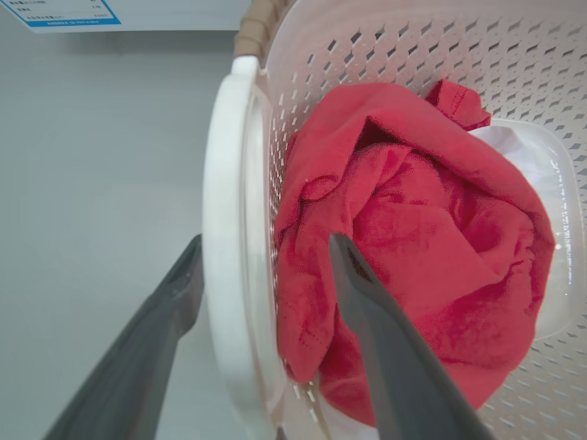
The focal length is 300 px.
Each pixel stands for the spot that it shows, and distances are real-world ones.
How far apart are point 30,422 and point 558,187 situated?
1.519 feet

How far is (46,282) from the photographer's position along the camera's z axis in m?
0.226

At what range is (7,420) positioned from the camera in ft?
0.696

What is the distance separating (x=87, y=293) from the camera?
23.0 centimetres

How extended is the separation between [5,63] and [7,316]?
0.218 metres

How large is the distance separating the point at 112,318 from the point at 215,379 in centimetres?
10.0

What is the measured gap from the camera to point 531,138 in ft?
0.788

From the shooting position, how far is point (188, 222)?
24.3 cm

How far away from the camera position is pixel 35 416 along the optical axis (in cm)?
21.6

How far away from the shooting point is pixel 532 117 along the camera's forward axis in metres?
0.233

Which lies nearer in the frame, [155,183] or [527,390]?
[527,390]

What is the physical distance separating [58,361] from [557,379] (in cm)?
36.8

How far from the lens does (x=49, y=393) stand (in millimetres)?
220

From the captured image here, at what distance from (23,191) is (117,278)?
0.109m

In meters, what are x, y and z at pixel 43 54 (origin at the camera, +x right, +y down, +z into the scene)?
(-0.214, -0.143, 0.237)

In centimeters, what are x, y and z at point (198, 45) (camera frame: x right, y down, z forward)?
(-8.0, -14.8, 25.0)

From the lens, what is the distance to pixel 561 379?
7.57 inches

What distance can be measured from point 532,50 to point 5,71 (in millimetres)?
398

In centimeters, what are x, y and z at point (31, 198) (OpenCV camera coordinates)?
(-21.9, -1.8, 22.9)
